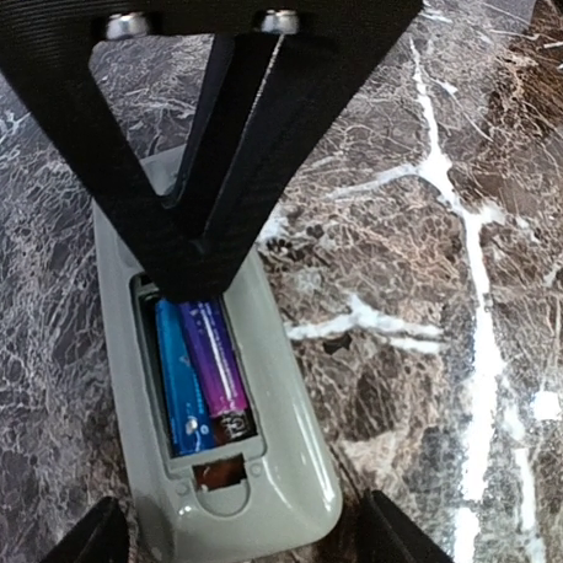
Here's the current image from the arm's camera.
Would the hand remain short of the blue battery near (172, 379) following a 4 cm forward move along its axis?
No.
Please report the distance between the fingertips and the remote control near (256, 489). I need it in centimetres.
1.3 cm.
How far away from the fingertips is the purple-blue battery near (220, 366)? I need it in centimetres.
3.7 cm.
The blue battery near (172, 379): left or right of the hand?
Left.
